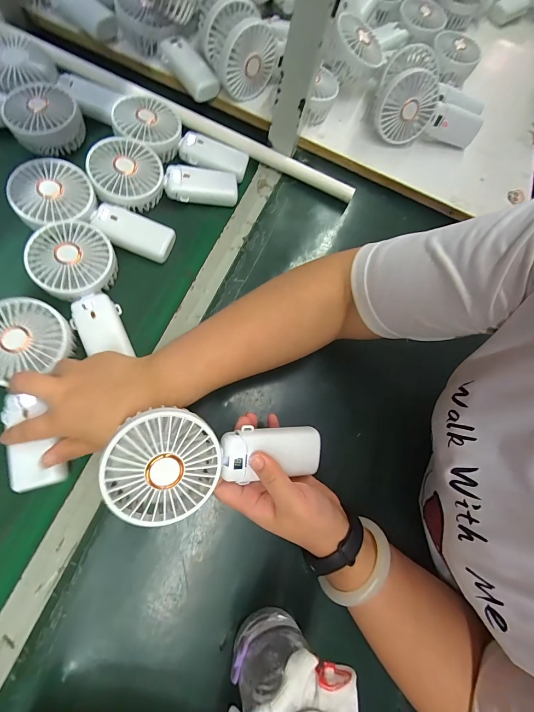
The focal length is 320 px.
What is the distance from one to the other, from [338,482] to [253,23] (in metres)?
0.564

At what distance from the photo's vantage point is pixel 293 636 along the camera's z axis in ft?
0.900

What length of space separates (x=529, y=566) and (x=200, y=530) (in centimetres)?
26.4

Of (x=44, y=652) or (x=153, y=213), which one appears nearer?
(x=44, y=652)

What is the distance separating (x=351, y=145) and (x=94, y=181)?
375mm

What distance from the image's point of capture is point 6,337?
1.023ft

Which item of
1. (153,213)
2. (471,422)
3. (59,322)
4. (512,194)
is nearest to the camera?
(471,422)

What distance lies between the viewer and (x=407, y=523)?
34.0 cm

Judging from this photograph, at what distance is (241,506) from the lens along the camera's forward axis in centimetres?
27.7

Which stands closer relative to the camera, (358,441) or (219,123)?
(358,441)

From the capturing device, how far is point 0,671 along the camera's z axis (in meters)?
0.264

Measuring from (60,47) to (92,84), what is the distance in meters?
0.066

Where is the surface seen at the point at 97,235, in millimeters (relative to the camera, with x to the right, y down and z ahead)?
(-195, -139, 371)

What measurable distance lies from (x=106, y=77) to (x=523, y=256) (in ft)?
1.831

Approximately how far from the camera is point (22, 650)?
27.0 cm

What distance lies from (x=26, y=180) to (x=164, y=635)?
493mm

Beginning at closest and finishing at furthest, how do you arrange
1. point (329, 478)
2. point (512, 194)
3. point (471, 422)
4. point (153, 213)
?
1. point (471, 422)
2. point (329, 478)
3. point (153, 213)
4. point (512, 194)

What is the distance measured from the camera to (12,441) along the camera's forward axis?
0.946 feet

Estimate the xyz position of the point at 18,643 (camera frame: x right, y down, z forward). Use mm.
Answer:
(-209, 243, 272)

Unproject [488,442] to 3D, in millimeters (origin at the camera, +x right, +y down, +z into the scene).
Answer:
(167, 65, 243)

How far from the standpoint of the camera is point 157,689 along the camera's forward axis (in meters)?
0.282

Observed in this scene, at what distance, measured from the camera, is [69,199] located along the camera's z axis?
1.236 ft
